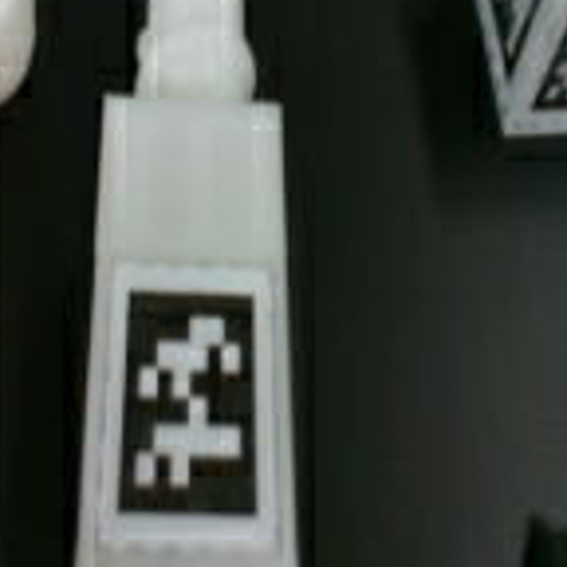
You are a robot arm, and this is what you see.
Distance of the spot at pixel column 379, row 356 from the lens? -> The depth is 131 mm.
Is the spot at pixel column 41, row 313 at less than 76 mm from the camera? -> No
Which is further off, the spot at pixel column 529, row 96 or the spot at pixel column 242, row 273? -> The more distant is the spot at pixel column 529, row 96.
